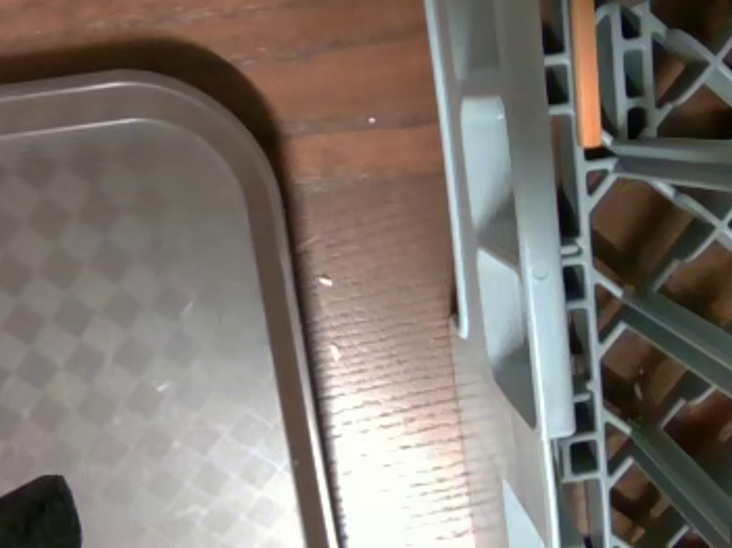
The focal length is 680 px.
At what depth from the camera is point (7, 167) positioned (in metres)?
0.23

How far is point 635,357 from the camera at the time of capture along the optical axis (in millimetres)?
255

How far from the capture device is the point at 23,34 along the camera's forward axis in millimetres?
225

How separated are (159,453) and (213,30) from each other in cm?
15.4

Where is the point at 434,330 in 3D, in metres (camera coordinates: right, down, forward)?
(0.026, 0.021, 0.252)

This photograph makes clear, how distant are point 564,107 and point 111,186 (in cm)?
15.4

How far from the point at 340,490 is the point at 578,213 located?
0.14 metres

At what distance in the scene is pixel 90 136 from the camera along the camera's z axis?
0.758ft

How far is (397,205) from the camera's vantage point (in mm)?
242

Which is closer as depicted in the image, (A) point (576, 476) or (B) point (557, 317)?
(B) point (557, 317)

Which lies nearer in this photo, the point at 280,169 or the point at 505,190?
the point at 505,190

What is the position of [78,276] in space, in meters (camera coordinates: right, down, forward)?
(-0.101, 0.001, 0.242)

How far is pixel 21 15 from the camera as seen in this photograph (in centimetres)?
22.4

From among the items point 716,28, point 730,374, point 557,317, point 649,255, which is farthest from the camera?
point 649,255

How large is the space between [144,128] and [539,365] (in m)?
0.16

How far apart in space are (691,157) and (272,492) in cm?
18.9

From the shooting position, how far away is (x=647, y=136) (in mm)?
219

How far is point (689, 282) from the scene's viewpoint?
24.6cm

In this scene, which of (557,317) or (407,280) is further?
(407,280)

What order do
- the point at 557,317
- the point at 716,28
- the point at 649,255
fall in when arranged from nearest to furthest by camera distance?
the point at 557,317
the point at 716,28
the point at 649,255

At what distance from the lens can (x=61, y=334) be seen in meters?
0.25

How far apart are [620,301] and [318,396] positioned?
11.5cm

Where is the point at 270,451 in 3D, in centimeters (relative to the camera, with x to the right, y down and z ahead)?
(-3.6, 6.8, 25.8)
